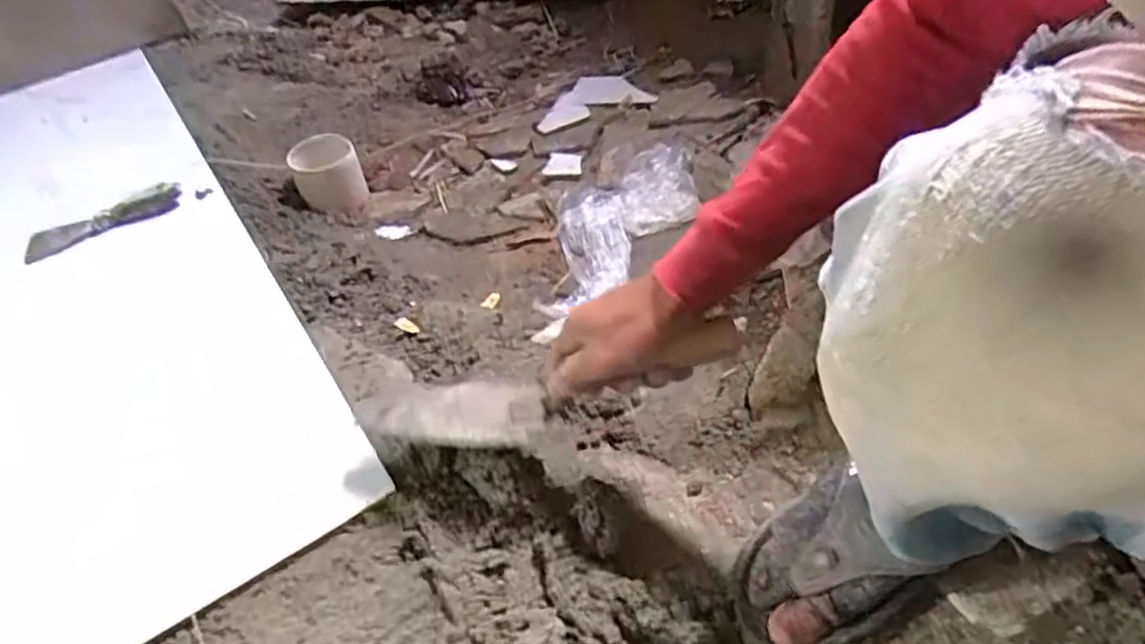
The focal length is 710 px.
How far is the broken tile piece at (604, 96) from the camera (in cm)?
119.3
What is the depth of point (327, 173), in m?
1.000
